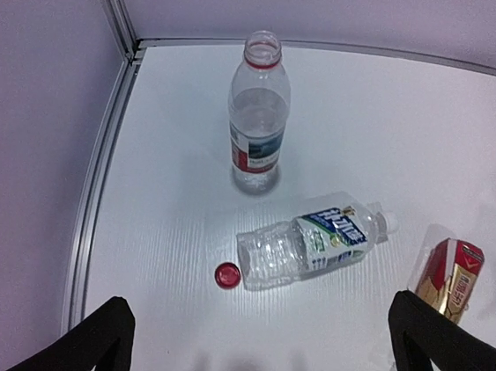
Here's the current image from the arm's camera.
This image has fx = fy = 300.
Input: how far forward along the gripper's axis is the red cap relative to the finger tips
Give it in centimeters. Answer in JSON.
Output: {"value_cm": 19}
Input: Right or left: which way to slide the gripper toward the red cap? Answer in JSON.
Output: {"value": "left"}
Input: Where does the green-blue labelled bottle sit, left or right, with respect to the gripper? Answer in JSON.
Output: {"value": "right"}
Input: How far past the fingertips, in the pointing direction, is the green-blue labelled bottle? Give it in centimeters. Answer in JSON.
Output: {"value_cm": 18}
